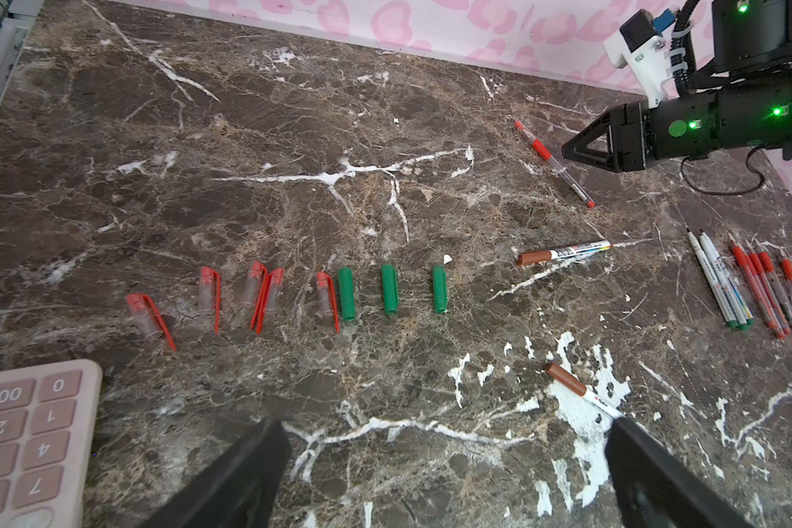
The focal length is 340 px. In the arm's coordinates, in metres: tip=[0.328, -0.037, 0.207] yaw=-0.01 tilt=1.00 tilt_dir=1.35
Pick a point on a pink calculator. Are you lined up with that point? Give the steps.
Pink calculator: at (48, 464)
Where the gripper would land if lowered straight down: (358, 440)
Gap right in the image ≈ -0.174 m
Gap up in the image ≈ -0.011 m
Image right, in the arm's axes = (cos(yaw), sin(yaw)) = (cos(-0.01), sin(-0.01)) = (1.000, -0.010)
Image up, in the arm's axes = (-sin(yaw), cos(yaw)) = (0.010, 1.000)
Move = gap right · image right + gap up · image up = -0.174 · (1.000, -0.010) + (-0.011) · (0.010, 1.000) = (-0.174, -0.009) m
Target = tip + move = (0.328, -0.037) + (-0.174, -0.009) = (0.154, -0.046) m
Distance to move = √((-0.174)² + (-0.009)²) = 0.174 m
Lined up (within 0.02 m)? 0.174 ≥ 0.02, so no
